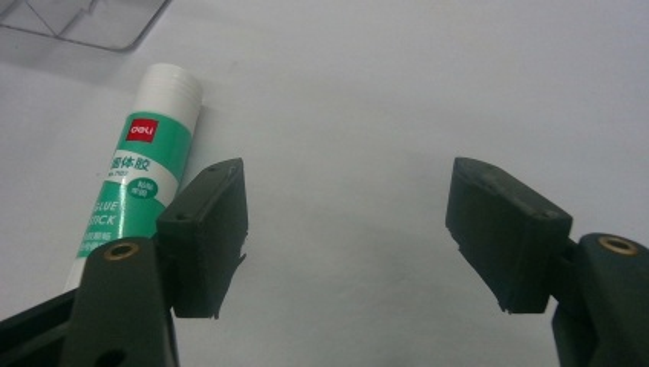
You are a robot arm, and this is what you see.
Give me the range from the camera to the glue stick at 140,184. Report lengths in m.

about 0.116 meters

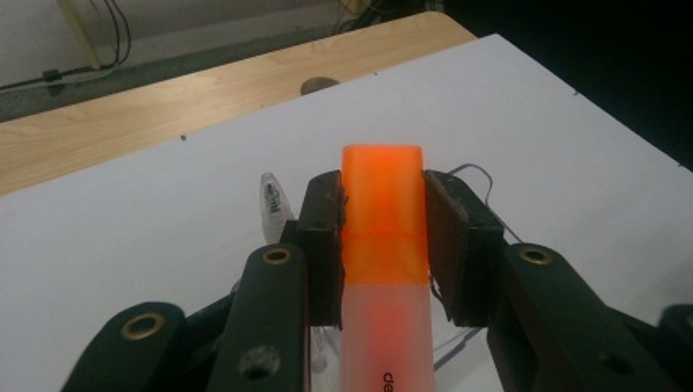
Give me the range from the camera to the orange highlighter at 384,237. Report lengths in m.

about 0.096 meters

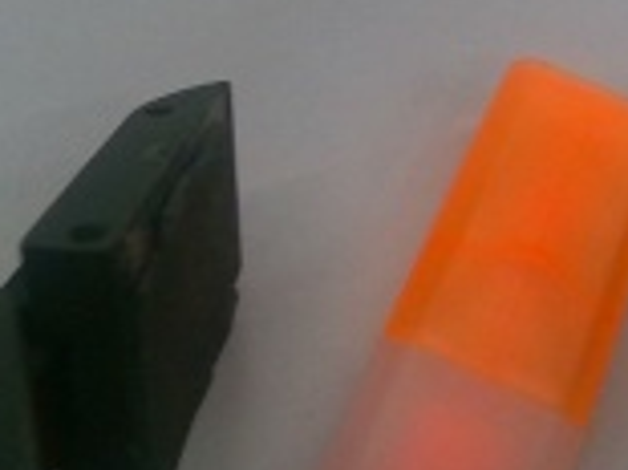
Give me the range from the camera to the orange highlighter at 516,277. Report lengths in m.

about 0.097 meters

